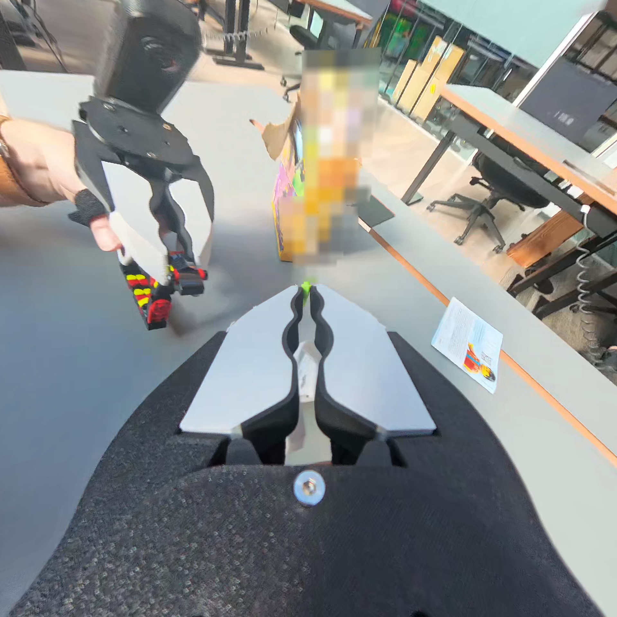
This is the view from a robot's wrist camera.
the spot at [101, 377] range from camera (inches): 9.1
depth at the spot at [262, 350] (inches): 3.4
the spot at [487, 427] observed depth (inches): 2.5
depth to the spot at [179, 105] (inches): 20.4
